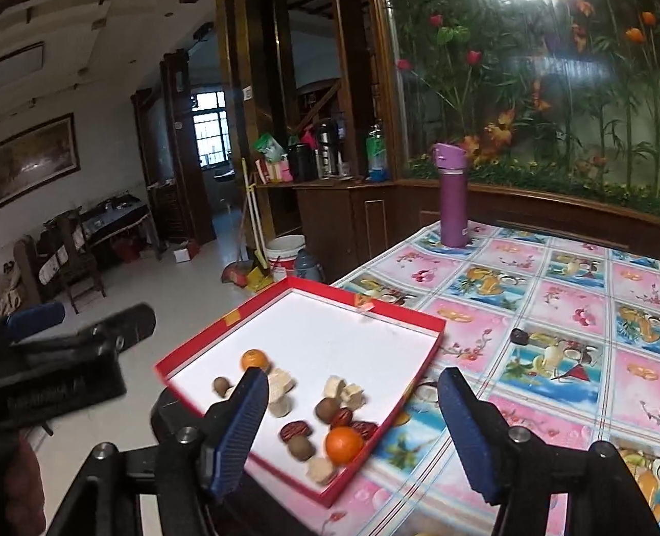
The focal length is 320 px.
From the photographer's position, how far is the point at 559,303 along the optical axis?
392 mm

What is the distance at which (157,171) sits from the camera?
161.58 inches

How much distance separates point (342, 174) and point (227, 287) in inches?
49.53

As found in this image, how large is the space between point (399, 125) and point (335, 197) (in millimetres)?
522

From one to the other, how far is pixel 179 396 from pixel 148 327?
211 mm

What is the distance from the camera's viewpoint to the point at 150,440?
1.056 m

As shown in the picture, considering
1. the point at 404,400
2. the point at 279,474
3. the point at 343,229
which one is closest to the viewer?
the point at 279,474

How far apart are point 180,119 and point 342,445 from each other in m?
3.891

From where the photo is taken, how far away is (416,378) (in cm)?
29.0

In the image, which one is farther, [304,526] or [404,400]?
[404,400]

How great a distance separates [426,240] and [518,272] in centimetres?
22.8

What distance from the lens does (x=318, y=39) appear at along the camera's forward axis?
148.05 inches

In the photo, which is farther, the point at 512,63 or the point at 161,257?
the point at 161,257

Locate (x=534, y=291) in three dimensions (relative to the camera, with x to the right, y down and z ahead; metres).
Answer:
(0.334, 0.033, 0.436)

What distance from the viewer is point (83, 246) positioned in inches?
99.30

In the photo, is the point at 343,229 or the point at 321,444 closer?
the point at 321,444

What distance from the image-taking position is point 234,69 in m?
1.966

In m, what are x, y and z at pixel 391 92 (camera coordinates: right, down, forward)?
(0.296, -0.912, 1.418)

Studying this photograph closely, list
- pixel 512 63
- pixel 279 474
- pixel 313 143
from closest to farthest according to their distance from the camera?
pixel 279 474 < pixel 512 63 < pixel 313 143

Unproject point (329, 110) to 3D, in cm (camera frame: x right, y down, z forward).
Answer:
(-1.8, -111.1, 201.3)

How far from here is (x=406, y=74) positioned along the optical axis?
1.371m

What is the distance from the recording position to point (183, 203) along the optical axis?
11.504ft

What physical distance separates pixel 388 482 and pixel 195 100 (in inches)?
239.60
